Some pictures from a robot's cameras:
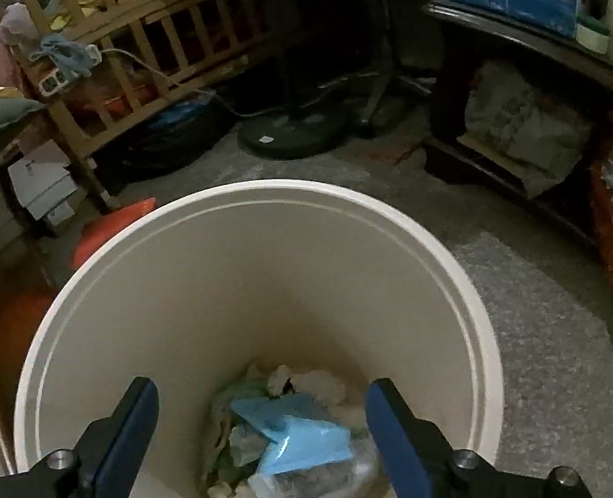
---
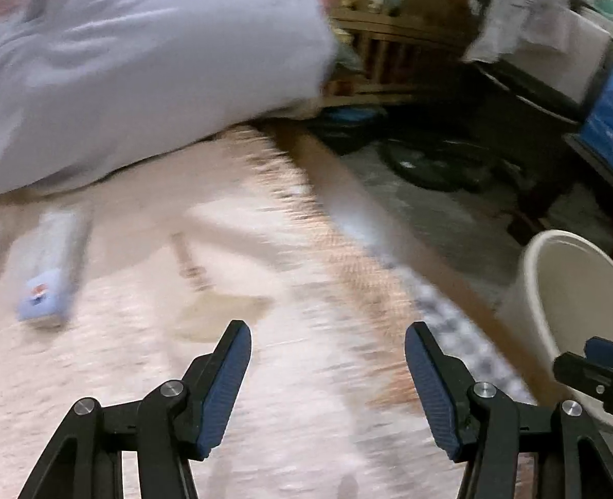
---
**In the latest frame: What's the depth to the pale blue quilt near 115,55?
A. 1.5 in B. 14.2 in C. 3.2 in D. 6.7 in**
D

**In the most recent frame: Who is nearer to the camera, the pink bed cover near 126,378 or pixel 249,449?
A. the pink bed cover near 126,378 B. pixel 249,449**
B

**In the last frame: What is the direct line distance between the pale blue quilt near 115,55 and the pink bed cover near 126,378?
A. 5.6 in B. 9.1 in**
B

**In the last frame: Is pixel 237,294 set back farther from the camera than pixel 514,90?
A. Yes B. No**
B

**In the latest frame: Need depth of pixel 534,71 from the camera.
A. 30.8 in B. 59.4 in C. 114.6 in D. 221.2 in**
A

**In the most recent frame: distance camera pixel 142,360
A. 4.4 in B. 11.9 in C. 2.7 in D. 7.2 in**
D

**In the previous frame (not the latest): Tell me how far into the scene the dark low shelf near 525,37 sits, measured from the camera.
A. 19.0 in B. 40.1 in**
A

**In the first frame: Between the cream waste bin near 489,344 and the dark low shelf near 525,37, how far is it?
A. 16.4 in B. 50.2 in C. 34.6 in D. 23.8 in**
D

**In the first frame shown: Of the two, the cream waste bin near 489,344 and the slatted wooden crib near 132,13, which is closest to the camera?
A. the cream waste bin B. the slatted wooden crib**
A

